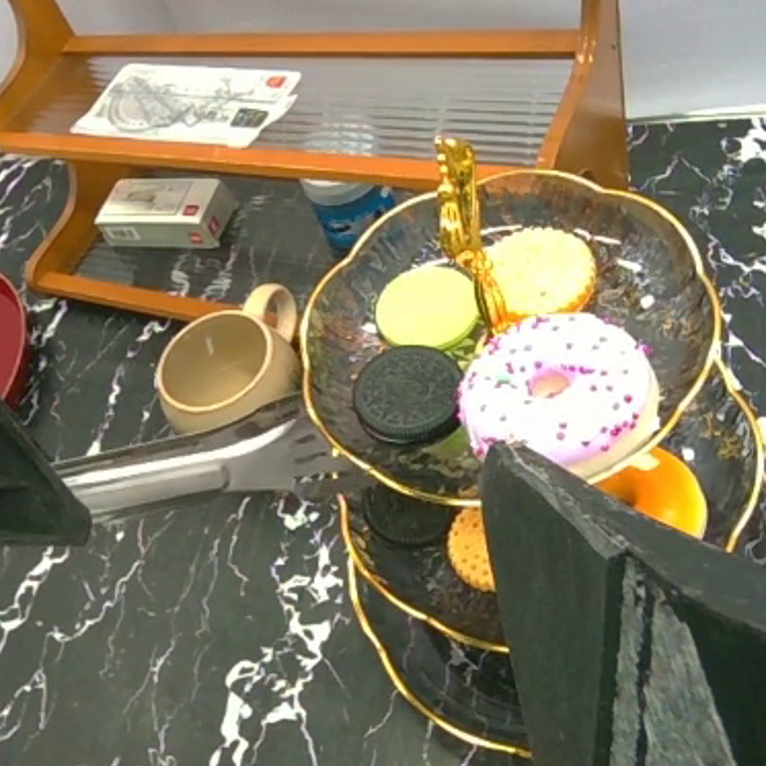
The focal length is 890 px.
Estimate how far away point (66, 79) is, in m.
0.765
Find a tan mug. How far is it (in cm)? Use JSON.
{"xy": [226, 366], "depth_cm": 63.6}
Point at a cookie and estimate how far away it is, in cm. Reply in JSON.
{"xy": [409, 378], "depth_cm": 35.3}
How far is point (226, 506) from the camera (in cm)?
63.4
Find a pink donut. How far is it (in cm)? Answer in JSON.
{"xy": [559, 389], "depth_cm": 30.6}
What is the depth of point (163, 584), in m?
0.613
